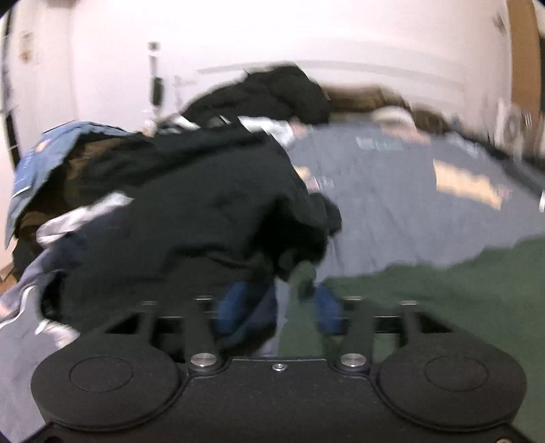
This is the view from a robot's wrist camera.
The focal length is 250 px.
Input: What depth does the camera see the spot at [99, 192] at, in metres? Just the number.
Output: 0.257
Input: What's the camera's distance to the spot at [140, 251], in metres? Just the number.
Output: 0.195
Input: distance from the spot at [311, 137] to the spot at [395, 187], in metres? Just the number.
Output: 0.428
